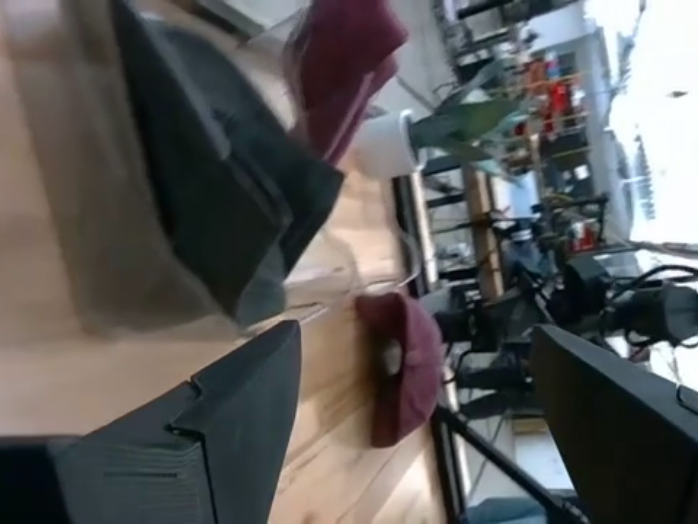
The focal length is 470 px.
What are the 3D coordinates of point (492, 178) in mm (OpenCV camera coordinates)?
(625, -363, 2008)

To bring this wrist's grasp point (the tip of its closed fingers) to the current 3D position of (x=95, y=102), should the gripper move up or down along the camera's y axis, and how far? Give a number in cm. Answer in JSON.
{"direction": "up", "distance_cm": 10.2}

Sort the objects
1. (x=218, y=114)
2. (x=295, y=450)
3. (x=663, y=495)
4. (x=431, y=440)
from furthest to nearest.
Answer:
(x=431, y=440) → (x=295, y=450) → (x=218, y=114) → (x=663, y=495)

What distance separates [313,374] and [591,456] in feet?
1.440

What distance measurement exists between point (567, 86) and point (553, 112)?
27.9 centimetres

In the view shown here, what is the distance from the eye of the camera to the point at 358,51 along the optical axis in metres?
0.363

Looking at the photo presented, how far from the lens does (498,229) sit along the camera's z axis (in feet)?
6.099

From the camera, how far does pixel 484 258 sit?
5.968ft

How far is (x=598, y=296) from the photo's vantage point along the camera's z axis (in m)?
0.545

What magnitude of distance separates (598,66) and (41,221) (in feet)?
17.334

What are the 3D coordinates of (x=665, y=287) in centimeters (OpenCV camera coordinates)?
(36.6, 2.9, 51.3)

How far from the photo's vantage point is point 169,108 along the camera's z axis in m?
0.237

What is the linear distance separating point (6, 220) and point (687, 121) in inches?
207.48

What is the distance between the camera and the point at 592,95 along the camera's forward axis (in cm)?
449.3

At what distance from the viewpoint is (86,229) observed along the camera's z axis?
277 mm

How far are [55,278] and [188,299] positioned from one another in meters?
0.092

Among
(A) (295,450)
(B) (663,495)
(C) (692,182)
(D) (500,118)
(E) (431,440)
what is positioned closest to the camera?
(B) (663,495)

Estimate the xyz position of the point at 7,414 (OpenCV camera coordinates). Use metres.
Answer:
(-0.168, 0.076, 0.245)

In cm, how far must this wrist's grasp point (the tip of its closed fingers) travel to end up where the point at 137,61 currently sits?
21.0

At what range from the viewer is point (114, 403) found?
0.295 m

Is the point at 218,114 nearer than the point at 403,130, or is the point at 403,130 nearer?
the point at 218,114

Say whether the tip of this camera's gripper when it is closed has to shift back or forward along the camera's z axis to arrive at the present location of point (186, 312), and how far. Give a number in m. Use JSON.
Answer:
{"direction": "forward", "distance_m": 0.141}

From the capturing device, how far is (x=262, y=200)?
0.226 m

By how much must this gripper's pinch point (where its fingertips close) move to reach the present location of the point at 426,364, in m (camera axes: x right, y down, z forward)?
(0.075, 0.103, 0.449)

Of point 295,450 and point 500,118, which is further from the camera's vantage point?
point 500,118

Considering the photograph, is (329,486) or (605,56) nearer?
(329,486)

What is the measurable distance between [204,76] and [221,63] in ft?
0.077
